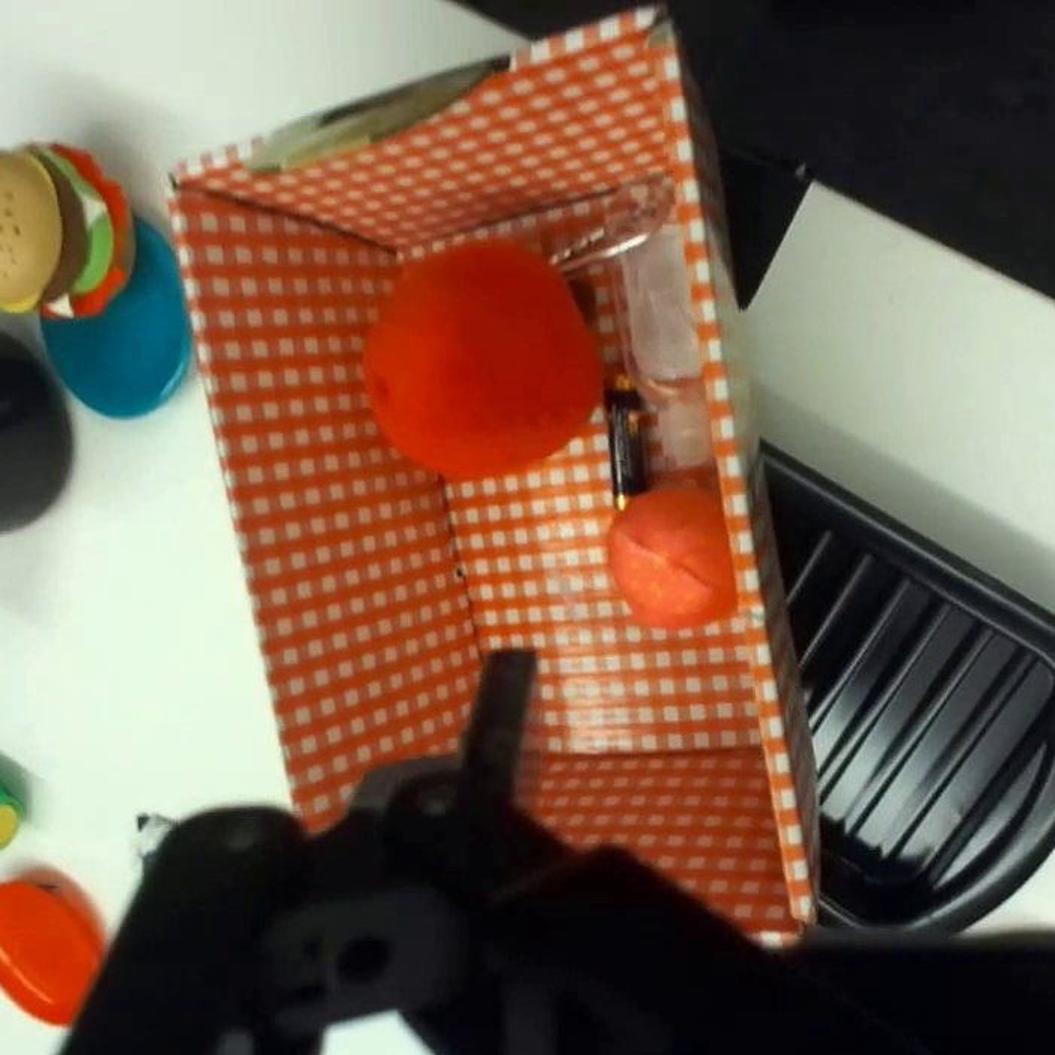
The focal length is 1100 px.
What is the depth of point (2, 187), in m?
0.446
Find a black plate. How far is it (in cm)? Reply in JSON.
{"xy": [957, 694], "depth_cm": 42.0}
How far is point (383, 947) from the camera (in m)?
0.115
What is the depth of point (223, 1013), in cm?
8.5
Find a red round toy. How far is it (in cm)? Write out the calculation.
Pixel: (483, 358)
Endpoints: (425, 259), (528, 465)
Size in pixels = √((528 - 425)² + (465 - 259)²) = 230 px
True size ≈ 7.7 cm
Distance = focal length × true size / size in pixels = 1100 × 7.7 / 230 = 36.8 cm
